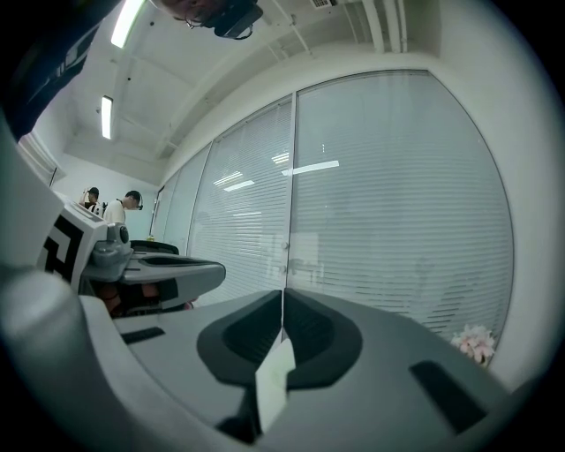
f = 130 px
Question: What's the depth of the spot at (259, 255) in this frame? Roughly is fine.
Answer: The spot at (259, 255) sits about 69 centimeters away.

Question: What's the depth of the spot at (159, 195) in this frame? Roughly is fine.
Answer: The spot at (159, 195) sits about 278 centimeters away.

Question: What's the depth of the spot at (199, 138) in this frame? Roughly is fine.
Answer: The spot at (199, 138) sits about 176 centimeters away.

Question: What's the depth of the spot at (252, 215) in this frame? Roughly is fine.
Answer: The spot at (252, 215) sits about 77 centimeters away.

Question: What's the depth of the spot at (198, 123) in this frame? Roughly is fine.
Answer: The spot at (198, 123) sits about 225 centimeters away.

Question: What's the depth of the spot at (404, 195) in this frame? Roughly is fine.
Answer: The spot at (404, 195) sits about 40 centimeters away.

